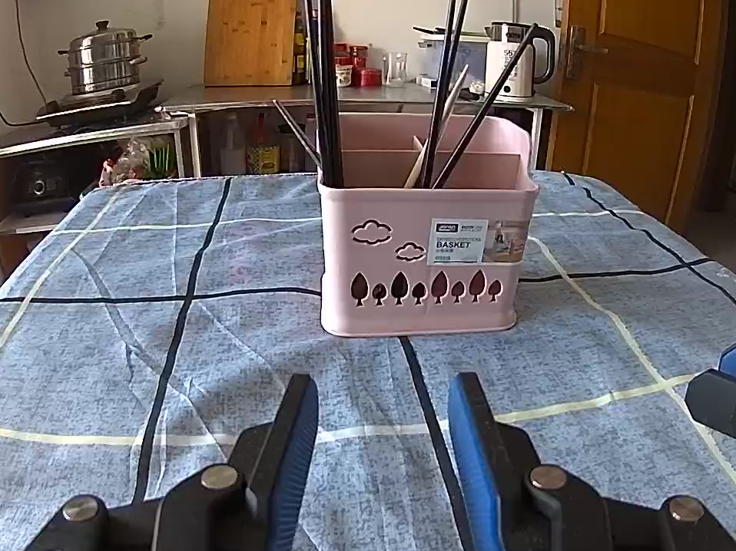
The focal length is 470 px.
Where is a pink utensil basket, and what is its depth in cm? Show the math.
Location: (410, 259)
Edge pixels: (322, 224), (528, 224)
Apparent size = 528 − 322 = 206 px
Real size ≈ 13.7 cm
Depth = focal length × real size ÷ apparent size = 470 × 13.7 ÷ 206 = 31.3 cm
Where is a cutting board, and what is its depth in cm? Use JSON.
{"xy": [253, 2], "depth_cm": 136.9}
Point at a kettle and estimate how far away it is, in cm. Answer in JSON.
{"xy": [504, 33], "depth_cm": 121.5}
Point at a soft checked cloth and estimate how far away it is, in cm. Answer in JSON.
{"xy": [158, 324], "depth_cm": 32.4}
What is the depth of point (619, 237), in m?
0.486
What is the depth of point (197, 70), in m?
1.482
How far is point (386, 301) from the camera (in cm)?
33.0
